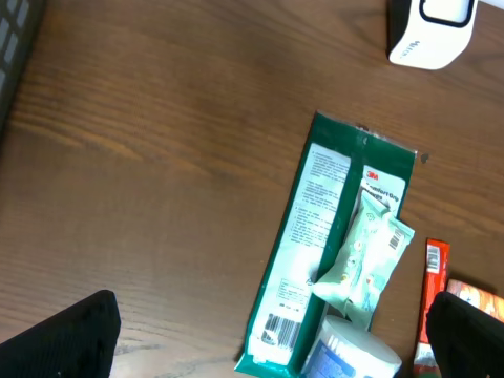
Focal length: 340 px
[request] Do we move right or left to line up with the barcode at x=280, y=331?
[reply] right
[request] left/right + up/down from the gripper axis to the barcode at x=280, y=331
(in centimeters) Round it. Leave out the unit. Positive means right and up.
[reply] 1, -22
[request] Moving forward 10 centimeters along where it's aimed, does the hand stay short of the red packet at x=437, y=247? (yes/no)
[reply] yes
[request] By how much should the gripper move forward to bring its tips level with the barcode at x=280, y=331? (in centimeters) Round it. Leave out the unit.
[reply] 19
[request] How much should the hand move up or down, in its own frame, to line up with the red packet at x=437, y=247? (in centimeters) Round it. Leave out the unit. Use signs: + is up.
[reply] -18
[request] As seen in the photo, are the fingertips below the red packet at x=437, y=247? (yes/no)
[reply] yes
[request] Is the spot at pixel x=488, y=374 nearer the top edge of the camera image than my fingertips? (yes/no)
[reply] no
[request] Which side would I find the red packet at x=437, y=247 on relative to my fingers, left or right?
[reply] right
